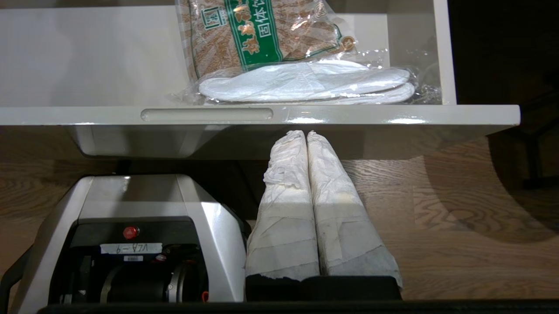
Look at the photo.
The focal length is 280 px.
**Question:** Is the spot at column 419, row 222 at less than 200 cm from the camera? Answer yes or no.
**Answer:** Yes.

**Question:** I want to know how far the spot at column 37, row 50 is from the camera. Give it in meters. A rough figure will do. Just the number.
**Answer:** 0.50

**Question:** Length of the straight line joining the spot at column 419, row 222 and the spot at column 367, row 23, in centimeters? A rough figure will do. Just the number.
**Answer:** 58

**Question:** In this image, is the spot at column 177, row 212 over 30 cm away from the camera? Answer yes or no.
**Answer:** Yes.

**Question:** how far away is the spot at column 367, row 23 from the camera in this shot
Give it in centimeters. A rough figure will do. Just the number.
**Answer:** 49

